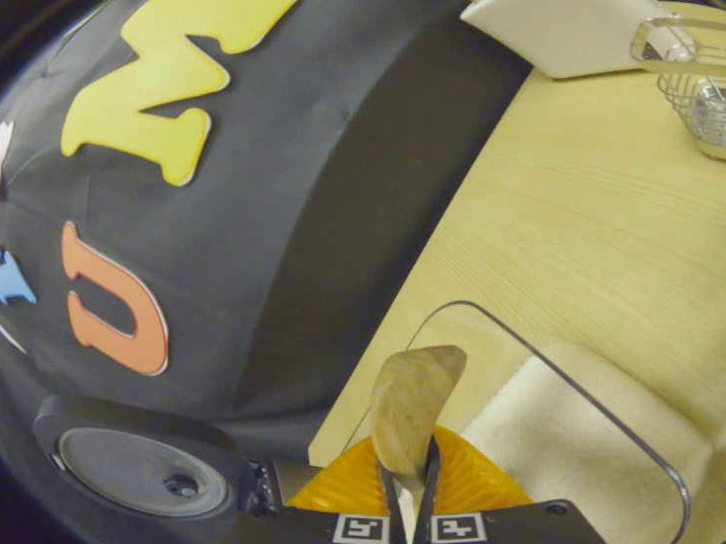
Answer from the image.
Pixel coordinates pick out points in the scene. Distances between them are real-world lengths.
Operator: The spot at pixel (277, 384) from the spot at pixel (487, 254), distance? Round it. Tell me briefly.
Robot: roughly 19 inches
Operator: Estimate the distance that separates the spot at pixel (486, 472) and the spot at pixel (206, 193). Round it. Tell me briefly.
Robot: That's roughly 17 inches.
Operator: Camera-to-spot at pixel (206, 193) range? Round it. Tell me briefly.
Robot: Somewhere near 15 inches.
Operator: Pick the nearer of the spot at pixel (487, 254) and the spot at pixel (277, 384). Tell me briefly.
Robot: The spot at pixel (487, 254), it seems.
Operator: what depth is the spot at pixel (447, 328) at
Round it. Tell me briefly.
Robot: The depth is 14 inches.
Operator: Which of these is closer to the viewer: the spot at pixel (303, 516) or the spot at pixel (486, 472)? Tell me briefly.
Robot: That's the spot at pixel (303, 516).
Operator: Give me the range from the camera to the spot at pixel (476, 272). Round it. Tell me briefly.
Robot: It's about 14 inches away.
